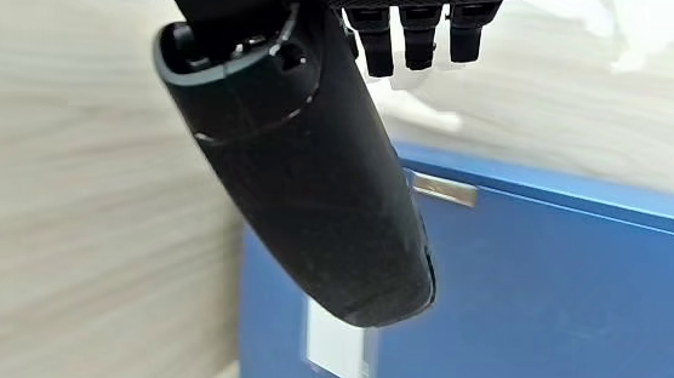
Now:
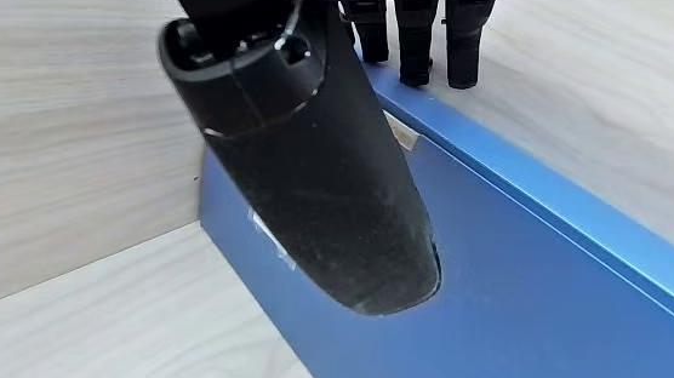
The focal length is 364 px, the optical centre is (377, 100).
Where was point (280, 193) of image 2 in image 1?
on the gripper
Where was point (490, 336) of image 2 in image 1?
out of view
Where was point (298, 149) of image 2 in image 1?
on the gripper
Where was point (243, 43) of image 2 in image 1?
on the gripper
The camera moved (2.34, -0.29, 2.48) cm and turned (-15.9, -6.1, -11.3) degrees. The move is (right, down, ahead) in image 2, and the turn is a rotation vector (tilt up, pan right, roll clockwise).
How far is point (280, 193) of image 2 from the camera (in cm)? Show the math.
Match in image 1: it moves with the camera, so can't triangulate
Estimated depth ≈ 7.0 cm
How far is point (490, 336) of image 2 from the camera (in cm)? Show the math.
Match in image 1: out of view, so can't triangulate
Estimated depth ≈ 15.5 cm
